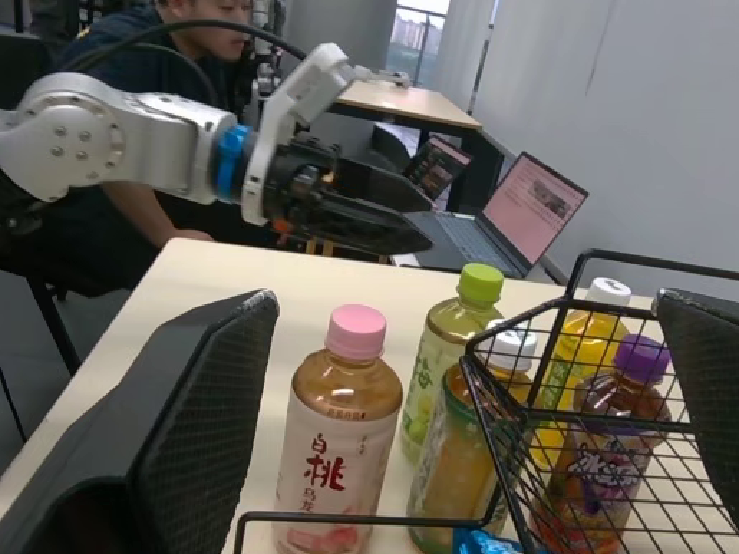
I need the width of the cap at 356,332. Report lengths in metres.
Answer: 0.029 meters
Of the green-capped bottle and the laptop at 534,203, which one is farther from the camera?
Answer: the laptop
